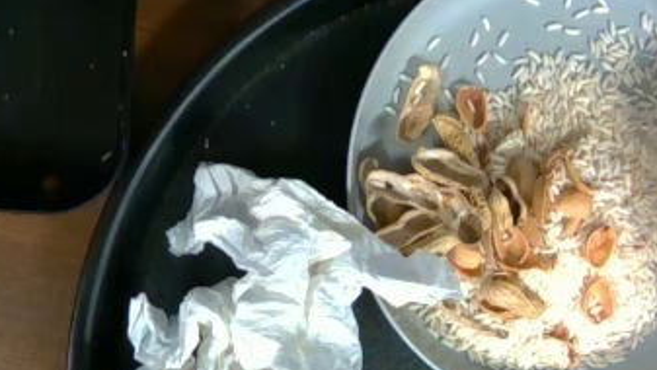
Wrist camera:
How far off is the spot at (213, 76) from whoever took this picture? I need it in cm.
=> 23.3
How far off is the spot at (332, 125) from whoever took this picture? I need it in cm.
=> 25.8
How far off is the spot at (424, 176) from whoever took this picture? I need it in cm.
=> 24.6
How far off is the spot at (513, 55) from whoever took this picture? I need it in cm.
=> 26.6
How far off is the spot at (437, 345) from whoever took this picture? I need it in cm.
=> 25.7
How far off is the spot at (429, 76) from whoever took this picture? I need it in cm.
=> 25.7
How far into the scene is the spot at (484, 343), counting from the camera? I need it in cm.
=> 26.1
